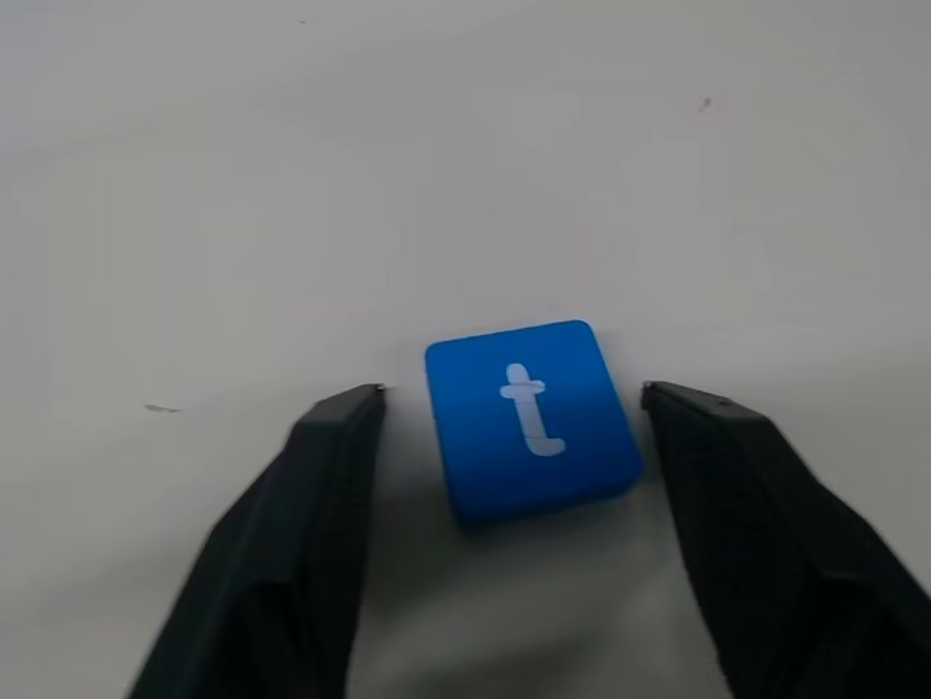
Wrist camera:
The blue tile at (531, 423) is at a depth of 9.5 centimeters.
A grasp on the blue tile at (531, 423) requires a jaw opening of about 3.1 centimeters.
